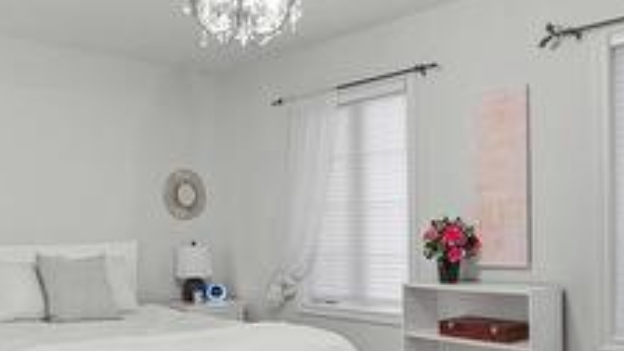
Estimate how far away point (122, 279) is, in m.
4.395
